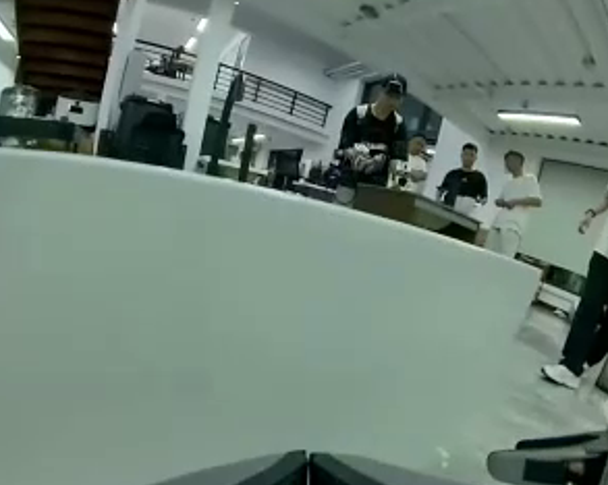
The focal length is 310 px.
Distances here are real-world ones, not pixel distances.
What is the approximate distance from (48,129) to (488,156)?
6461mm

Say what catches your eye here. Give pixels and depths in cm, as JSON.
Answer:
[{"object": "bathtub", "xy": [54, 351], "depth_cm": 20.7}]

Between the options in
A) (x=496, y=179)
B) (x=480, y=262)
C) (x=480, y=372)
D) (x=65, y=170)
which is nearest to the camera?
(x=65, y=170)

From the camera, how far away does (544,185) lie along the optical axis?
466.9cm

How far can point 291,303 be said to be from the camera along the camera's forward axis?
12.31 inches

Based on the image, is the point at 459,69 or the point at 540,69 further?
the point at 459,69

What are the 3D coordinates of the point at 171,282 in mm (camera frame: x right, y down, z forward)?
(-110, 31, 247)

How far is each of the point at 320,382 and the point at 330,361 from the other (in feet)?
0.103

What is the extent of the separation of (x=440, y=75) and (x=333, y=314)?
5.091m

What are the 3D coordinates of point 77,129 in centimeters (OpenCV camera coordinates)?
(-187.2, -101.5, 230.6)

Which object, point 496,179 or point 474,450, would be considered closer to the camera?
point 474,450

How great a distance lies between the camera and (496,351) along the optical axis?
0.656 meters

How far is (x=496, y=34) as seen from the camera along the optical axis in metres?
2.888

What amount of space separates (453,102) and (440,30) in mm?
1773

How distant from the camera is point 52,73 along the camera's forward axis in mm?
3474

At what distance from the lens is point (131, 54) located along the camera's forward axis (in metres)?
3.919

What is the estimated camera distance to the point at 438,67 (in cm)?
407.6

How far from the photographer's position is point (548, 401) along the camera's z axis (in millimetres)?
1183
